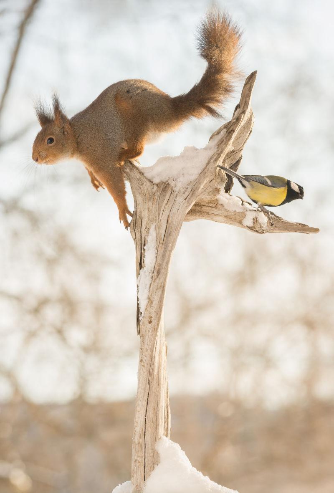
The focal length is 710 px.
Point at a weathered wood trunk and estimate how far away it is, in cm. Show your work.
Location: (153, 322)
Endpoints: (140, 489), (155, 186)
Size in the image = √((155 - 140)² + (489 - 186)²) = 303 px
True size ≈ 43.8 cm
Depth = focal length × true size / size in the image = 710 × 43.8 / 303 = 102.6 cm
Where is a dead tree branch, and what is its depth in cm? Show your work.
Location: (156, 249)
Endpoints: (135, 489), (253, 72)
Size in the image = √((253 - 135)² + (489 - 72)²) = 433 px
True size ≈ 63.3 cm
Depth = focal length × true size / size in the image = 710 × 63.3 / 433 = 103.8 cm
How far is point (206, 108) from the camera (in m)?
1.070
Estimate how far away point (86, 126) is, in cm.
106.5
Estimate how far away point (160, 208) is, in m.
1.034
